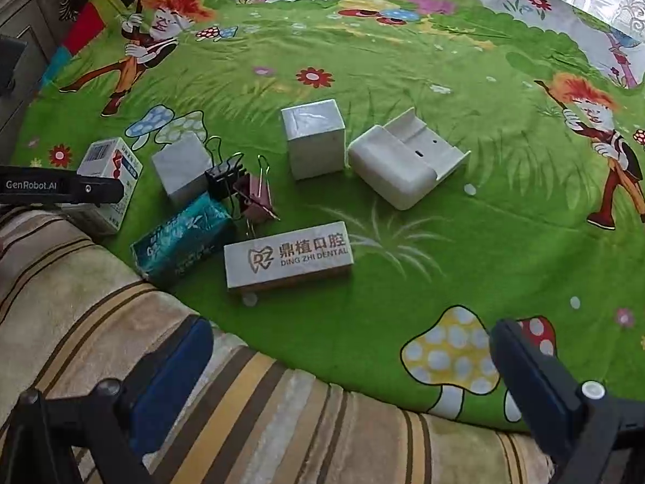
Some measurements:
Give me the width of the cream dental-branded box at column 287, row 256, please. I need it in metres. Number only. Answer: 0.033
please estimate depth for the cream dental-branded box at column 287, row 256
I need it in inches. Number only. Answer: 7.9
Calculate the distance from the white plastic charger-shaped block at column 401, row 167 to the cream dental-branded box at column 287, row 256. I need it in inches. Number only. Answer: 3.8
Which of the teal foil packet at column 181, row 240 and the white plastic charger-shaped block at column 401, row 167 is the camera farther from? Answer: white plastic charger-shaped block
